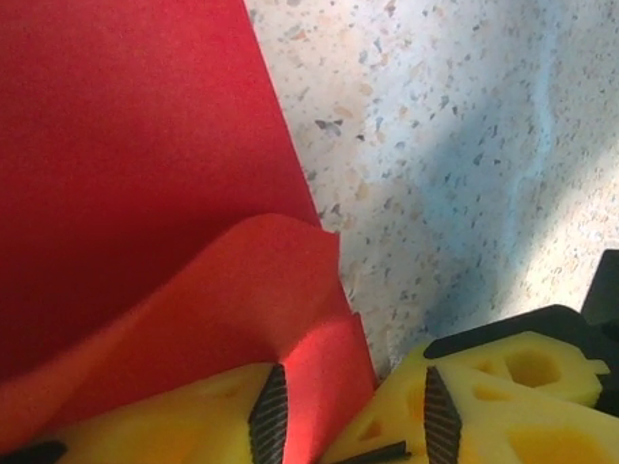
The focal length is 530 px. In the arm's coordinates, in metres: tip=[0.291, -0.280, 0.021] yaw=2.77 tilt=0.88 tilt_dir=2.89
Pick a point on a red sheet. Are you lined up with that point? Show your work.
Red sheet: pixel (98, 124)
Going straight down, the gripper lands at: (309, 361)
Error right in the image ≈ -0.031 m
Error up in the image ≈ 0.052 m
Image right, in the arm's axes = (cos(yaw), sin(yaw)) = (cos(2.77), sin(2.77)) = (-0.932, 0.363)
Image up, in the arm's axes = (-sin(yaw), cos(yaw)) = (-0.363, -0.932)
Move = error right * image right + error up * image up = -0.031 * (-0.932, 0.363) + 0.052 * (-0.363, -0.932) = (0.010, -0.060) m
New position = tip + move = (0.291, -0.280) + (0.010, -0.060) = (0.301, -0.340) m
Distance to move = sqrt(0.010^2 + (-0.060)^2) = 0.061 m
Lined up (within 0.02 m)? 0.061 >= 0.02, so no
